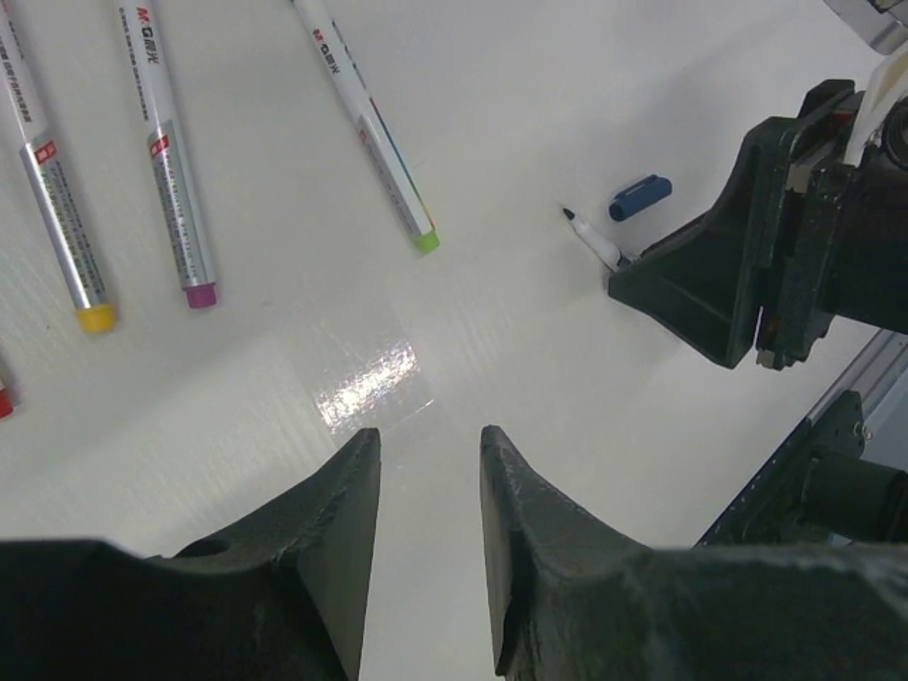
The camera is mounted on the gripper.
How far ahead of your fingertips is the pen at <159, 121>, counting only the way the gripper faces?
[A] 4 centimeters
[B] 8 centimeters
[B] 8 centimeters
how far r the fingers from the cap at <100, 319>
[A] 6 centimeters
[B] 19 centimeters
[C] 3 centimeters
[D] 11 centimeters
[D] 11 centimeters
sideways move needed to align with the pen at <159, 121>?
[A] right by 8 centimeters
[B] left by 8 centimeters
[B] left by 8 centimeters
